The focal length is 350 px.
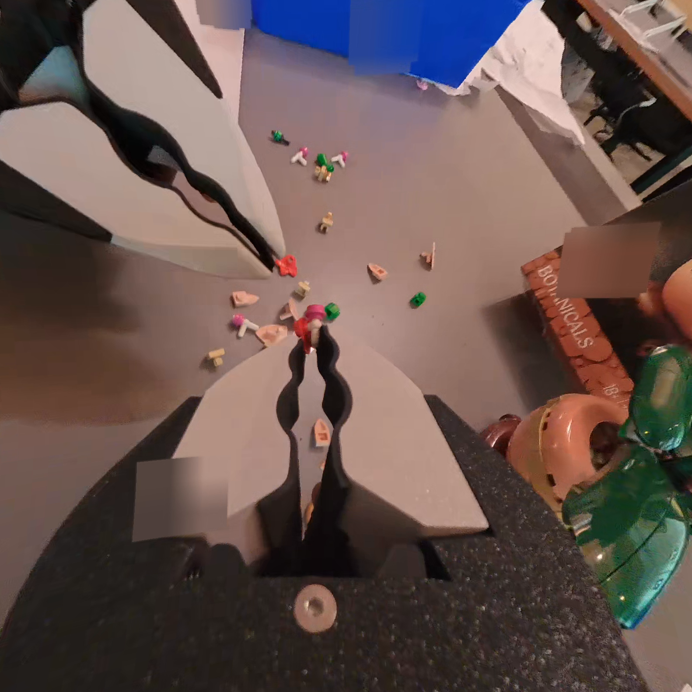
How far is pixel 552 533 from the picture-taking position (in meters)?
0.064

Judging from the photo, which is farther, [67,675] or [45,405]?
[45,405]

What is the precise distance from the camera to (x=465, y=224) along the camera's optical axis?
0.351 metres

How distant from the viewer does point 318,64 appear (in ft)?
1.219

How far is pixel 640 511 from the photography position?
112mm

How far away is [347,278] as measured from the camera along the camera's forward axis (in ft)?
0.828

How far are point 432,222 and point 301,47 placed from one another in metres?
0.233

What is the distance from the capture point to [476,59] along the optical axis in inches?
17.64

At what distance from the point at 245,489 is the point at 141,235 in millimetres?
95

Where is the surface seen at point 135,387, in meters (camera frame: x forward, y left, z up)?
(0.160, 0.102, -0.020)

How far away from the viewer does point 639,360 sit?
238 mm

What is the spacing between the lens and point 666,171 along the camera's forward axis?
51.44 inches

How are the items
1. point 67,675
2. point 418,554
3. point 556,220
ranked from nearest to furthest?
1. point 67,675
2. point 418,554
3. point 556,220

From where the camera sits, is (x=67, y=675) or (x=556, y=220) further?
(x=556, y=220)

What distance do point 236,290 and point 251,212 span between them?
0.089 metres

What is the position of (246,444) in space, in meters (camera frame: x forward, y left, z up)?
(0.077, 0.023, -0.022)

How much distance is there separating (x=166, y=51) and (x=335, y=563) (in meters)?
0.205

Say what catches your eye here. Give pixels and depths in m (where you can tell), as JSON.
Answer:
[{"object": "blue bin", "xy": [375, 4]}, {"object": "pot", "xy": [557, 445], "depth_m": 0.163}]
